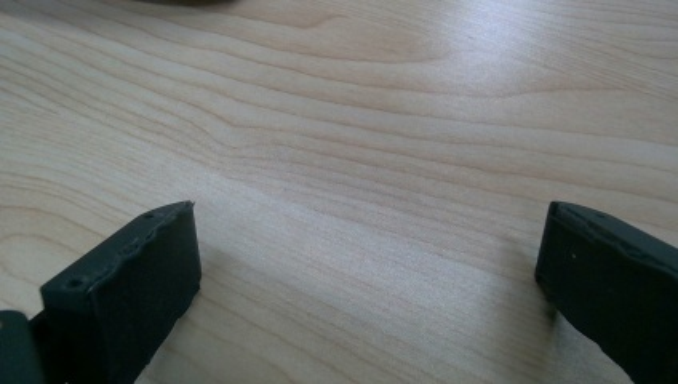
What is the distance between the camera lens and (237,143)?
0.116 meters

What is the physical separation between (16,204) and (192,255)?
0.070m

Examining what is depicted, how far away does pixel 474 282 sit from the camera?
0.313 ft

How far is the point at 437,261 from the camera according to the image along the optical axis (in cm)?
9.8

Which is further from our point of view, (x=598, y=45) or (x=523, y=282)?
(x=598, y=45)

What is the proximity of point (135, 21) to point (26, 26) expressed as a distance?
4.4 centimetres

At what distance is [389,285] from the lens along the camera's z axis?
95mm

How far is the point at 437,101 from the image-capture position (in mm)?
125

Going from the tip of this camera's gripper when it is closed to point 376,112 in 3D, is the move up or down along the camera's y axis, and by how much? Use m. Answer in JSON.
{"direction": "up", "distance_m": 0.034}

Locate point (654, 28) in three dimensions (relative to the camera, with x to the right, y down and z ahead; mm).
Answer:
(131, -68, 143)

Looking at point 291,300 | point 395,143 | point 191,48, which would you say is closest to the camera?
point 291,300

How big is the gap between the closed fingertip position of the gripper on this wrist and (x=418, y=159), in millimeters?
24

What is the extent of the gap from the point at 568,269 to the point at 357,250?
0.167ft

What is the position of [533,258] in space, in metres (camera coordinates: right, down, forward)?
(0.055, 0.019, 0.098)

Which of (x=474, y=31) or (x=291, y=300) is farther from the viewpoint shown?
(x=474, y=31)

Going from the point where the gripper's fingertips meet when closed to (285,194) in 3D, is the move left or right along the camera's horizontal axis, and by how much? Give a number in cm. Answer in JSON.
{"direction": "left", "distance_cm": 2.5}

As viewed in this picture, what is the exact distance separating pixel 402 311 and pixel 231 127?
3.18 inches

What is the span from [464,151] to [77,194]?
4.87 inches

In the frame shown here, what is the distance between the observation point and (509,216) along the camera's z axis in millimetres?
104

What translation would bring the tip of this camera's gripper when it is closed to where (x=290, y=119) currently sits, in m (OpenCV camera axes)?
(-0.025, -0.032, 0.008)

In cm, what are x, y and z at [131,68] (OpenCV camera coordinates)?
(-7.9, -4.7, 13.2)

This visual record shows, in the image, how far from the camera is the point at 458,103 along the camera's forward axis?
124 millimetres

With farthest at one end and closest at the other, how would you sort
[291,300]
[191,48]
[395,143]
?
[191,48] > [395,143] > [291,300]

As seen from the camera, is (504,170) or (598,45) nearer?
(504,170)

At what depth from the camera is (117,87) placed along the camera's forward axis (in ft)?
0.419

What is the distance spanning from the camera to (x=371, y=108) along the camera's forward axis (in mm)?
123

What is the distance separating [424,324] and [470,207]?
38mm
